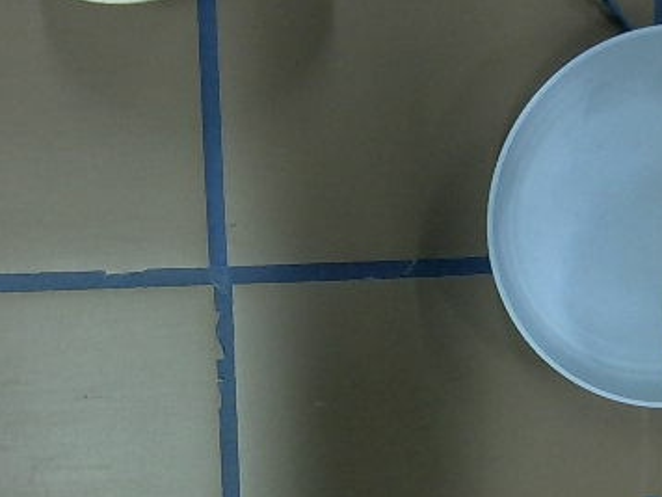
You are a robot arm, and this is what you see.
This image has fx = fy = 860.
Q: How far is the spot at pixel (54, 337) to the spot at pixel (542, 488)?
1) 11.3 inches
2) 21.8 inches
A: 1
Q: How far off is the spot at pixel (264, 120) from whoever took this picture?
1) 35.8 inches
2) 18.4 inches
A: 2
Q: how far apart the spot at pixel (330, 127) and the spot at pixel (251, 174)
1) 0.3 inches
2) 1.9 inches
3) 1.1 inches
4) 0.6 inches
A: 2
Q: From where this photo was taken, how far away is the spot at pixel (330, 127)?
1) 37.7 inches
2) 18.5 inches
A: 2
